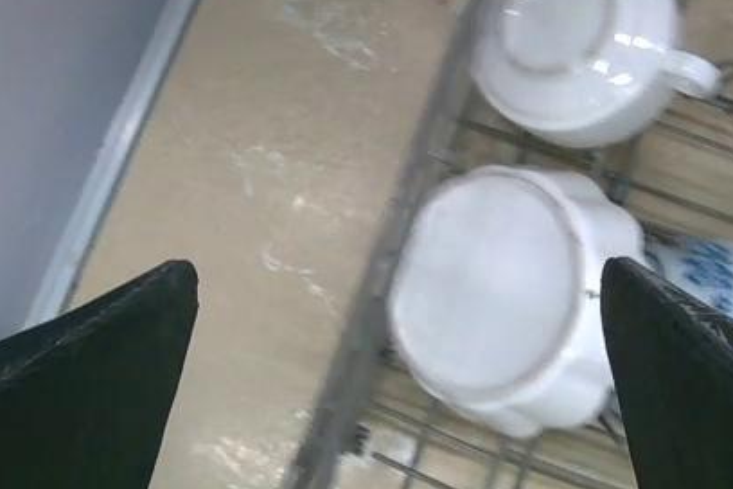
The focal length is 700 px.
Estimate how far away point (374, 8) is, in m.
0.46
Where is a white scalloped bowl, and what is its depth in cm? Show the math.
Location: (503, 304)
Edge pixels: (479, 423), (545, 171)
Apparent size = √((545 − 479)² + (423 − 171)²) = 260 px
Actual size ≈ 12.3 cm
Depth = focal length × actual size ÷ apparent size = 700 × 12.3 ÷ 260 = 33.1 cm
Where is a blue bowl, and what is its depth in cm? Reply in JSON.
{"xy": [710, 281], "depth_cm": 32.8}
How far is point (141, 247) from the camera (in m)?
0.45
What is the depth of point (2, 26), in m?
0.34
